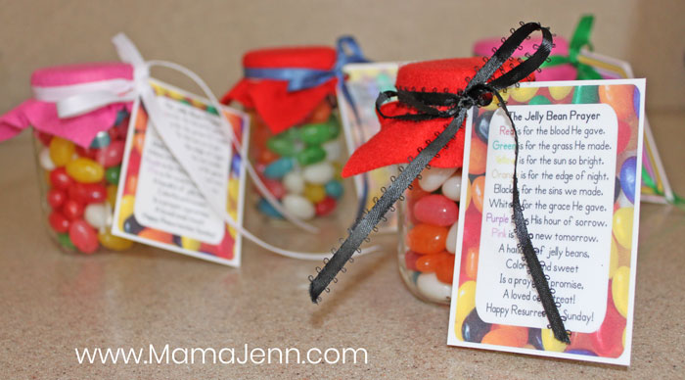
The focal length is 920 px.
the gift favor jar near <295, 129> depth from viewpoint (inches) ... 20.4
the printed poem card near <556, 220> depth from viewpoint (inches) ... 13.8
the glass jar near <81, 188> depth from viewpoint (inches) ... 18.1
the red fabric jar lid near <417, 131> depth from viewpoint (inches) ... 14.5
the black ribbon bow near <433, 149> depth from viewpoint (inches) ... 14.2
